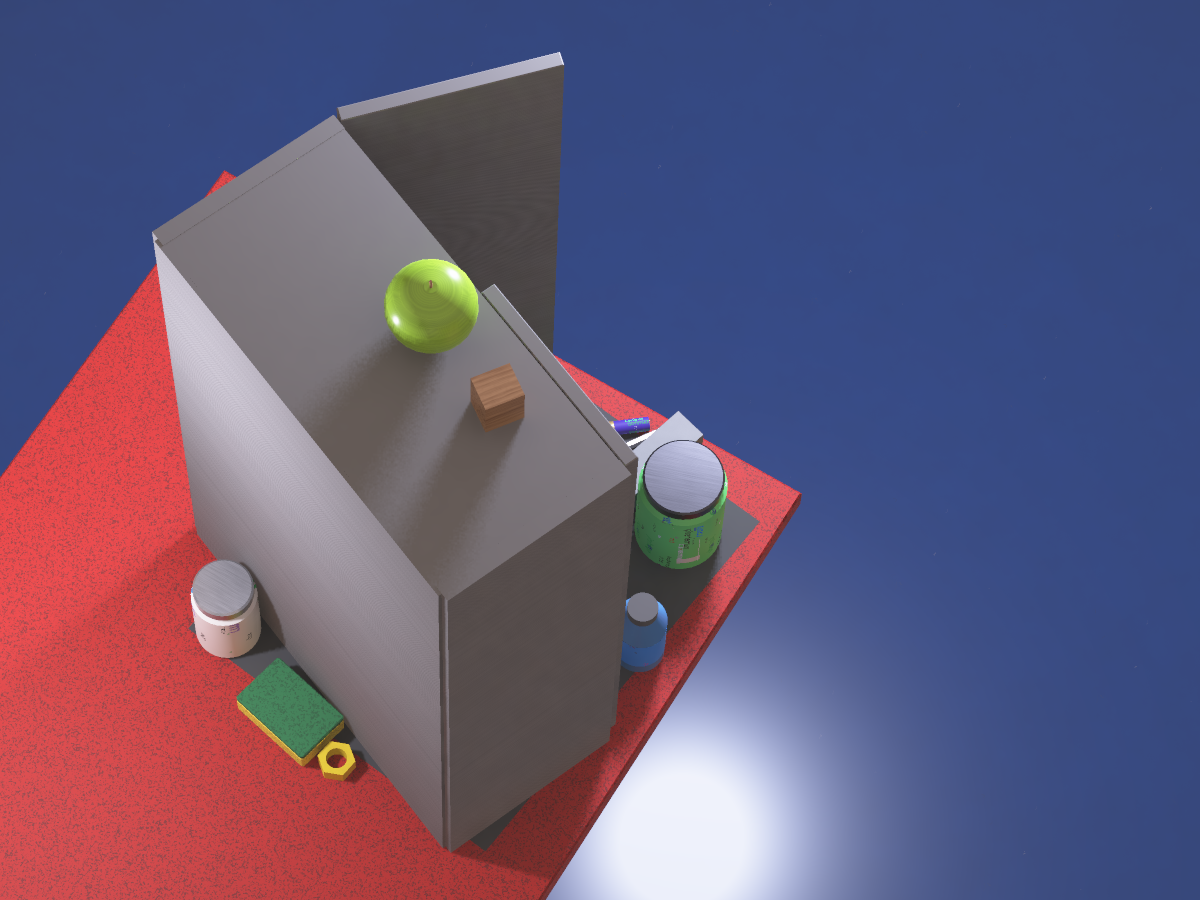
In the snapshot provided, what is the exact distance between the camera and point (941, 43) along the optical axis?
546.4cm

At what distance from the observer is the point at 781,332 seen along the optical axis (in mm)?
5293

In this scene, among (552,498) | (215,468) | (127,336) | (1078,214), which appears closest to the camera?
(552,498)

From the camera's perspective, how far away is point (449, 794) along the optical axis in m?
4.02

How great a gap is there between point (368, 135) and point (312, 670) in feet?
2.09

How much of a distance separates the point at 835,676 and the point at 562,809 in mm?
972

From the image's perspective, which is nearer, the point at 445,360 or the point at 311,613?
the point at 445,360

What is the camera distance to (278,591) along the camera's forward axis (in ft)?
13.54

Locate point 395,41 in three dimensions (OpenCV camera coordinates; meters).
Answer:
(-0.256, -0.511, 5.444)

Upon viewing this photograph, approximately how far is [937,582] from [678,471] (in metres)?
1.03

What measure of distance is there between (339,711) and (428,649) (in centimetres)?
49.7

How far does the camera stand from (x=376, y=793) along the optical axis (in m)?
4.20

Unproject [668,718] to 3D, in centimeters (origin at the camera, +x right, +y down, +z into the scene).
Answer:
(8.0, 31.4, 508.4)

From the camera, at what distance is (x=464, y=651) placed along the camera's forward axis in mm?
3721

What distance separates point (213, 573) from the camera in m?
4.17

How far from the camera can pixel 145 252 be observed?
5.31m

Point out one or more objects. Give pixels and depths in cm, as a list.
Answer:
- battery [631,425]: 434.7 cm
- nut [334,750]: 420.1 cm

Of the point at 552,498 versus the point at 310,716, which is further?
the point at 310,716
